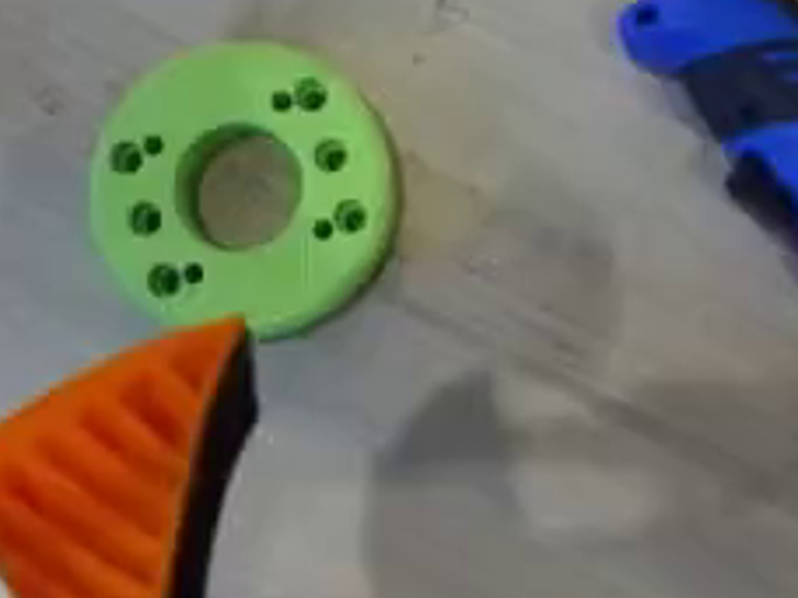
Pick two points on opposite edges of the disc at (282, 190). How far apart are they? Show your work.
Real size ≈ 8.8 cm
Opposite edges: (92, 190), (393, 190)
Size in pixels = 393 - 92 = 301 px
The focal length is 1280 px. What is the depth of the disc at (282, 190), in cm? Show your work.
Depth = focal length × real size / size in pixels = 1280 × 8.8 / 301 = 37.4 cm
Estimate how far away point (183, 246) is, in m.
0.370
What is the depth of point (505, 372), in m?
0.379
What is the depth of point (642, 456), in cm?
37.4
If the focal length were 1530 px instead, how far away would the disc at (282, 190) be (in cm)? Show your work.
Depth = focal length × real size / size in pixels = 1530 × 8.8 / 301 = 44.7 cm
